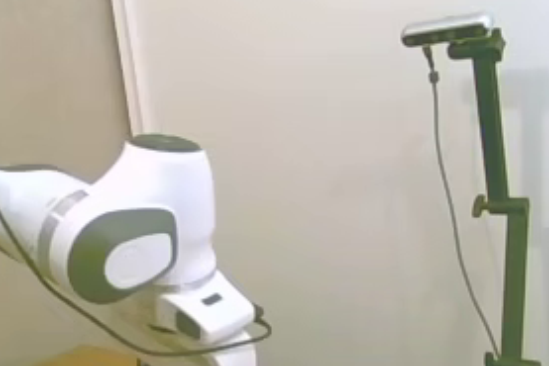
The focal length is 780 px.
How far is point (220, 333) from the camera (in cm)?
71.3
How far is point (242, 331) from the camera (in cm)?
74.0
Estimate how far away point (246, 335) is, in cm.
73.9
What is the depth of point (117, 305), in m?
0.834
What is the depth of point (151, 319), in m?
0.749
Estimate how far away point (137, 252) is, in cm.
65.7
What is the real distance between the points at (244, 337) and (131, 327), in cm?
14.7
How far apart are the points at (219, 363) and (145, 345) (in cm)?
12.4
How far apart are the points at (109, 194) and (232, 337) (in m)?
0.183
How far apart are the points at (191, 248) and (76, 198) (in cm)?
12.0
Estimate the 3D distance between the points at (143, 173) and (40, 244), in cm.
10.7
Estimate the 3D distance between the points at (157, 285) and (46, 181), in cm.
14.0
